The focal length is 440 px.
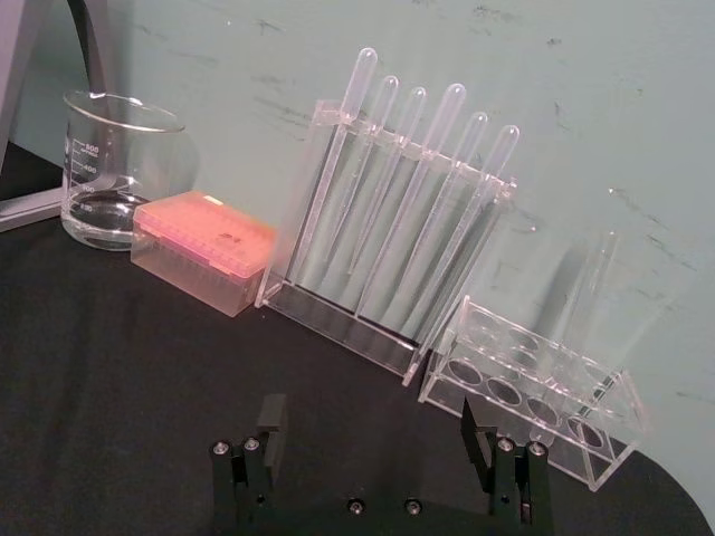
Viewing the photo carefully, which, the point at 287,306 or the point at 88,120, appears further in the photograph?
the point at 287,306

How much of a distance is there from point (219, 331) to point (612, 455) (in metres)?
0.340

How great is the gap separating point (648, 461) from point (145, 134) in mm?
522

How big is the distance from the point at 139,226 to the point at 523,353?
0.353m

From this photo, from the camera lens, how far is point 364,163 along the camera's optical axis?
0.382 meters

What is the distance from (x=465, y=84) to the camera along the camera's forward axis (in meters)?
0.344

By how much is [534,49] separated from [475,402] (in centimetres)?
28.1

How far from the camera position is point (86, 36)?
0.364 m

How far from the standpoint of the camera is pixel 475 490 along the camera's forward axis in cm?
30.2

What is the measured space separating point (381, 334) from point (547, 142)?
22.0 cm

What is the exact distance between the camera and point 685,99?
30.5 centimetres

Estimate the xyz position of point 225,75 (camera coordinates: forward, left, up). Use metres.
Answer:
(0.400, 0.119, 0.177)

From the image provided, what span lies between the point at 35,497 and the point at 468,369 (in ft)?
1.045

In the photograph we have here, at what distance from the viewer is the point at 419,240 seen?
391 mm

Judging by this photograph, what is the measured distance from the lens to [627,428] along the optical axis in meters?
0.366

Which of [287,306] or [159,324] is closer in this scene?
[159,324]

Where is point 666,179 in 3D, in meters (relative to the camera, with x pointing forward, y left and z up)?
(0.326, -0.233, 0.067)

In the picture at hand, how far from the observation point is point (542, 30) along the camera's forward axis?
12.43 inches

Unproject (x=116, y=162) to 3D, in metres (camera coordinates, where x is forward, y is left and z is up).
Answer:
(0.351, 0.191, 0.085)

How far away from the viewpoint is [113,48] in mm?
424
